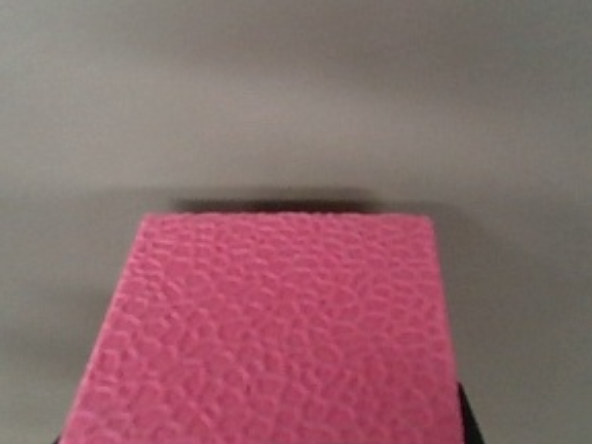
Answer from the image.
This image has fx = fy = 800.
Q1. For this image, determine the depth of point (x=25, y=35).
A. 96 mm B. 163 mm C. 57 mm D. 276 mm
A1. B. 163 mm

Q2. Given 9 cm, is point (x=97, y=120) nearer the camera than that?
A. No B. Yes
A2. A. No

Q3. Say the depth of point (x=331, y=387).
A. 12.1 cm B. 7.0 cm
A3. A. 12.1 cm

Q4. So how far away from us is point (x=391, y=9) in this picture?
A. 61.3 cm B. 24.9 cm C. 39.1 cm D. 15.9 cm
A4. D. 15.9 cm

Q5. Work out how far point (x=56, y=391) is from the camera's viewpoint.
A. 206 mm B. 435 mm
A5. A. 206 mm

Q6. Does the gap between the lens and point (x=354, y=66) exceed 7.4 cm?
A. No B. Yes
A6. B. Yes

